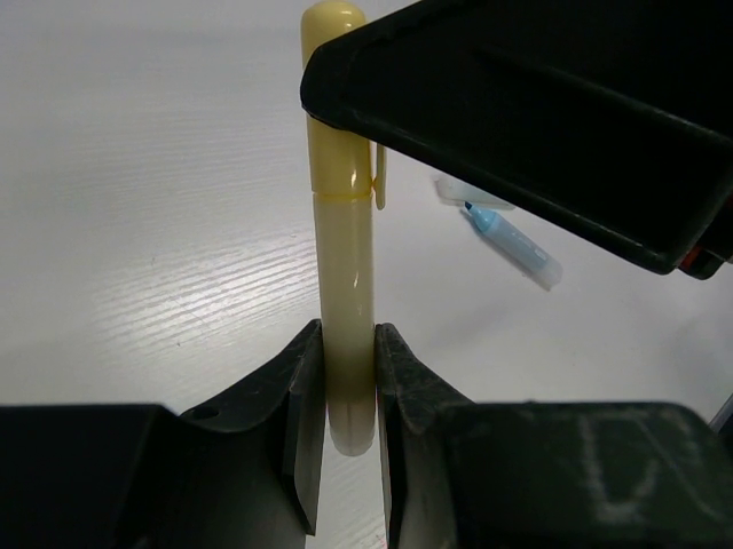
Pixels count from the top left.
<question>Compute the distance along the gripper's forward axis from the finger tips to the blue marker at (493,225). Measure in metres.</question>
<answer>about 0.182 metres</answer>
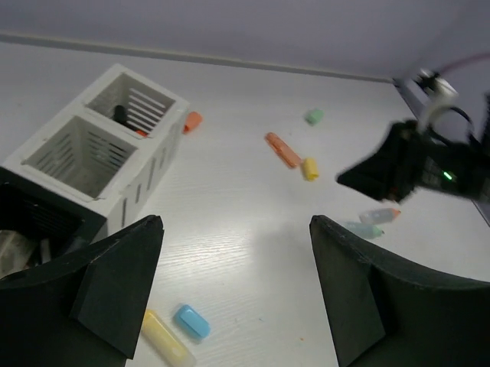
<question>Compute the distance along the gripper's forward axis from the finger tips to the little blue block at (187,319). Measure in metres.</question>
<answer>about 0.023 metres</answer>
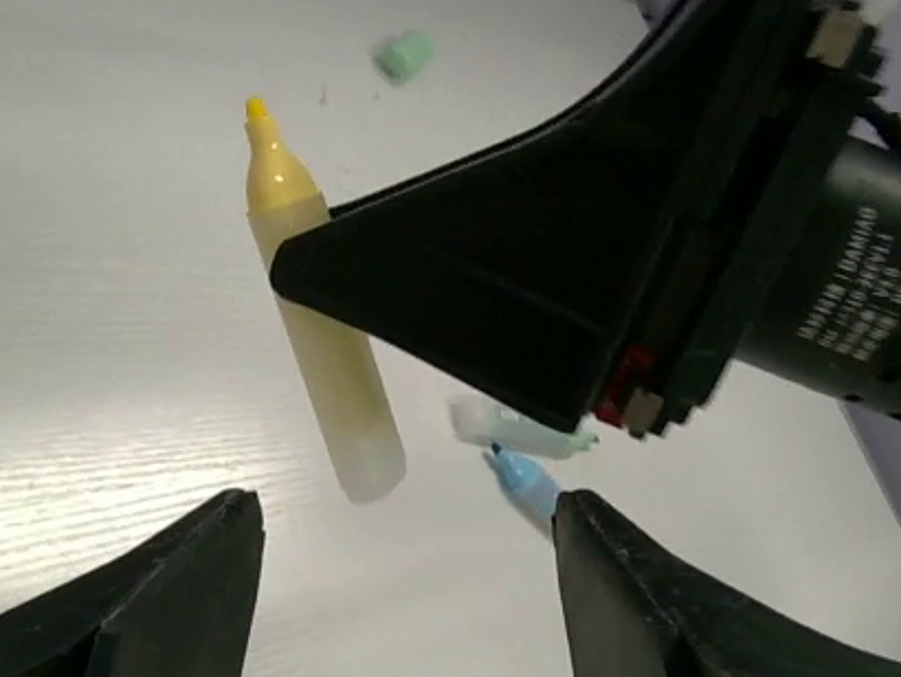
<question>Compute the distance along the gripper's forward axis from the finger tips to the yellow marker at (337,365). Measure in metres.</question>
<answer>about 0.058 metres</answer>
